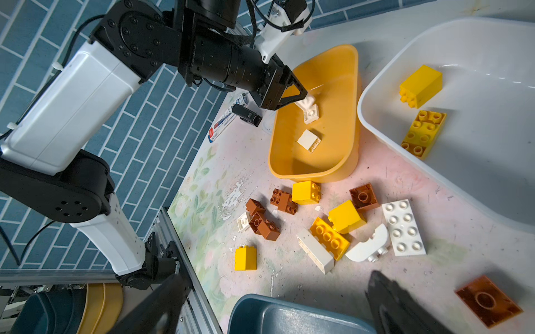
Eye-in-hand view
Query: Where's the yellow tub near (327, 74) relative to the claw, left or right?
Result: Right.
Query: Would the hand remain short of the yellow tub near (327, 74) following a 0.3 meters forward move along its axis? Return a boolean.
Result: True
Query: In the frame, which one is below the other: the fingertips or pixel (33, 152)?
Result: The fingertips.
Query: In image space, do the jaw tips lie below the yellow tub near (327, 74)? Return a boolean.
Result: True.
